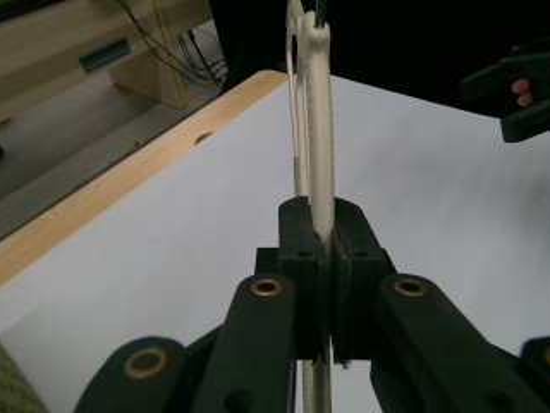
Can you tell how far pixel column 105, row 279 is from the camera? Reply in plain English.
40.4 centimetres or so.
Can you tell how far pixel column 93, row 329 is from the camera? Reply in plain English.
36.3 centimetres or so.
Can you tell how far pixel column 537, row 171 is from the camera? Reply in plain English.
46.7 centimetres or so.
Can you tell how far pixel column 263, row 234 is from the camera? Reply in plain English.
43.2 centimetres or so.
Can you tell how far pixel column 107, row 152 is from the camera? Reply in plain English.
159.6 centimetres or so.
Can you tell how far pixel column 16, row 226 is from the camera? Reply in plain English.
132.8 centimetres or so.
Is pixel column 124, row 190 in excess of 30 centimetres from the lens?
Yes.
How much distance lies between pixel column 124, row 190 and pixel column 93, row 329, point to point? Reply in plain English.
Around 22.7 centimetres, point to point.
